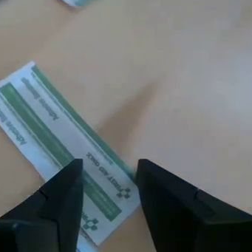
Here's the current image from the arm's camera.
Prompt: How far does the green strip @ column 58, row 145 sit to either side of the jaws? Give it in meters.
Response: Left 0.024 m

